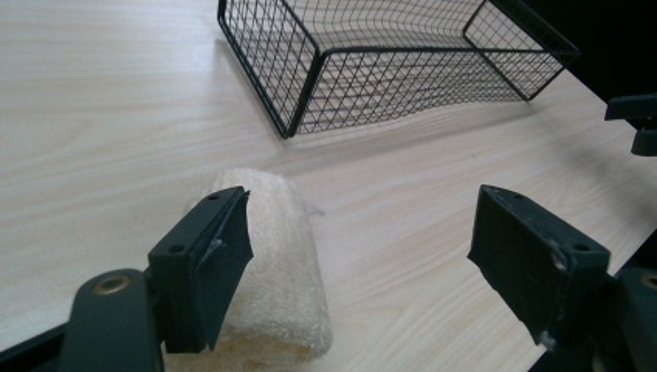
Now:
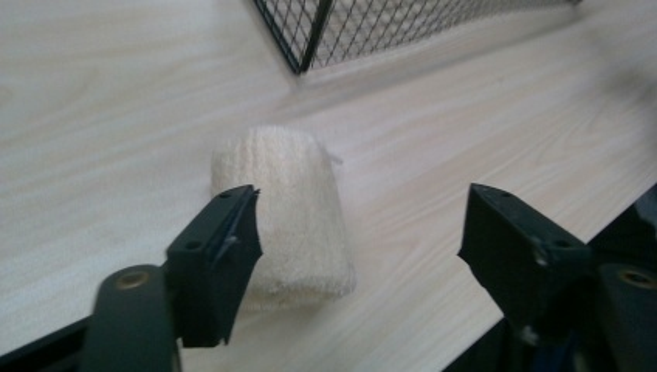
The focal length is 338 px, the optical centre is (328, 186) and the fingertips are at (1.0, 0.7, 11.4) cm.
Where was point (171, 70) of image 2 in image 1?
[162, 128]
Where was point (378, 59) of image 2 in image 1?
[360, 131]
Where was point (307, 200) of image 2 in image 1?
[285, 240]
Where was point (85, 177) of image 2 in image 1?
[54, 221]
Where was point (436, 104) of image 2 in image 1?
[416, 172]
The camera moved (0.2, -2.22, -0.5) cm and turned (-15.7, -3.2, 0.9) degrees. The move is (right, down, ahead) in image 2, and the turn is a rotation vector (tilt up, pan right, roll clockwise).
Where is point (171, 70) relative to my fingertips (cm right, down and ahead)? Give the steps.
Match in image 1: (162, 128)
Lens distortion: small
With the camera's turn undone = (162, 128) rotated by (15.7, 3.2, -0.9) degrees = (170, 31)
Shift in y = 31 - 70 = -39 px
Pixels from centre = 31 - 186 = -155 px
Depth = (focal length · move down - pixels from centre · move ahead) / shift = (338 · (-2.22) - (-155) · (-0.5)) / (-39) = (-750.36 - 77.5) / (-39) = -827.86 / (-39) = 21.2 cm
Right of the camera ≈ -10.0 cm
Down from the camera ≈ -7.3 cm
Offset = (right, down, depth) - fingertips = (-10.0, -7.3, 21.2) - (1.0, 0.7, 11.4) = (-11.0, -8.0, 9.8) cm
Between the fingers? no
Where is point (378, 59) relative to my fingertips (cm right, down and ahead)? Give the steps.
Match in image 1: (360, 131)
Lens distortion: small
With the camera's turn undone = (360, 131) rotated by (15.7, 3.2, -0.9) degrees = (381, 27)
Shift in y = 27 - 59 = -32 px
Pixels from centre = 27 - 186 = -159 px
Depth = (focal length · move down - pixels from centre · move ahead) / shift = (338 · (-2.22) - (-159) · (-0.5)) / (-32) = (-750.36 - 79.5) / (-32) = -829.86 / (-32) = 25.9 cm
Right of the camera = (x - centre x) · depth / focal length = (378 - 328) · 25.9 / 338 = 3.8 cm
Down from the camera = (y - centre y) · depth / focal length = (59 - 186) · 25.9 / 338 = -9.7 cm
Offset = (right, down, depth) - fingertips = (3.8, -9.7, 25.9) - (1.0, 0.7, 11.4) = (2.8, -10.4, 14.5) cm
Between the fingers? no
